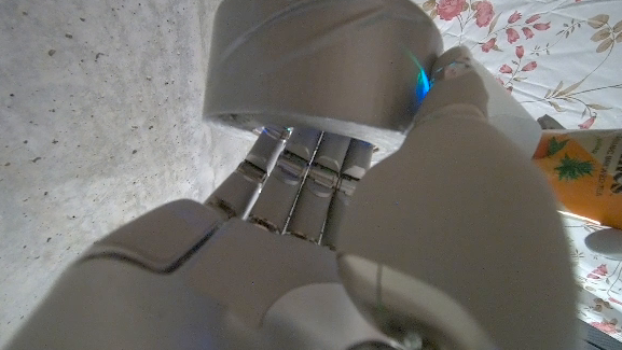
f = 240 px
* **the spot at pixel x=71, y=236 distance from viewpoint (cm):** 43.4
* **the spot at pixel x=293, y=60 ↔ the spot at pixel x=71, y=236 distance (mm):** 570
